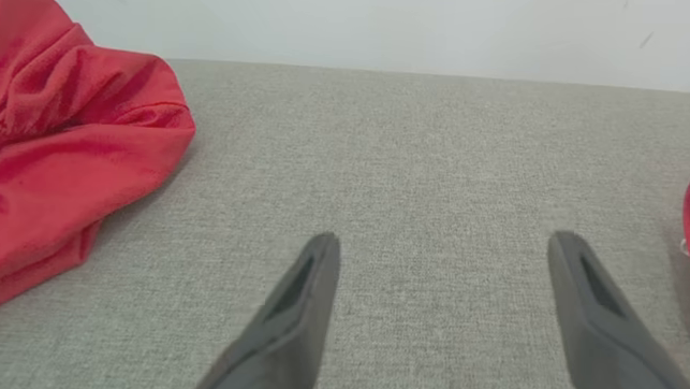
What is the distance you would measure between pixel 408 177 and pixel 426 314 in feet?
0.31

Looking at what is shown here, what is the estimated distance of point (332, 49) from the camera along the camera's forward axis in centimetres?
60.2

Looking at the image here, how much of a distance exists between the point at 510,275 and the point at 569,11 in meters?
0.44

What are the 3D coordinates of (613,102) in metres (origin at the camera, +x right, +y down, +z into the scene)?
(0.202, -0.071, 0.370)

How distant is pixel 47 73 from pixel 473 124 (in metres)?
0.23

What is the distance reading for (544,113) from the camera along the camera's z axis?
1.149 ft

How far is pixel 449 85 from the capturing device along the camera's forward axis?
396 millimetres

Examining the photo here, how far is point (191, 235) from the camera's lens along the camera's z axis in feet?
0.81

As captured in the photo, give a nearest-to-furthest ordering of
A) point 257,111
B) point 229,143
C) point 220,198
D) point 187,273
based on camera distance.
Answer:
point 187,273 → point 220,198 → point 229,143 → point 257,111

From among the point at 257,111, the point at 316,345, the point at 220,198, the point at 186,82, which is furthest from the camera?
the point at 186,82

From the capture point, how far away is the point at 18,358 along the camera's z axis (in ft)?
0.66

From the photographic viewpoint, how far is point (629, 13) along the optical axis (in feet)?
1.75

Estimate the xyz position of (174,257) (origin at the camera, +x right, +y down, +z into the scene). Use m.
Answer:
(-0.072, 0.028, 0.236)

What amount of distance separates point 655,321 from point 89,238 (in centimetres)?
24.0

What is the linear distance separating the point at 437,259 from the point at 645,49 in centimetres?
48.0

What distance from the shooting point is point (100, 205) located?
23.8 cm

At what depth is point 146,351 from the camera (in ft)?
0.65

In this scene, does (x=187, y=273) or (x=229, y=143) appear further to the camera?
(x=229, y=143)

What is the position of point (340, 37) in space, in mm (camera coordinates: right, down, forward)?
(-3, -173, 594)

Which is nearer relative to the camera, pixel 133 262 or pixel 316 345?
pixel 316 345

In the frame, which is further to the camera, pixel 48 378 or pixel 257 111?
pixel 257 111

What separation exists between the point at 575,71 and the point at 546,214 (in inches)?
15.57

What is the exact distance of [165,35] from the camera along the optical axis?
622 mm
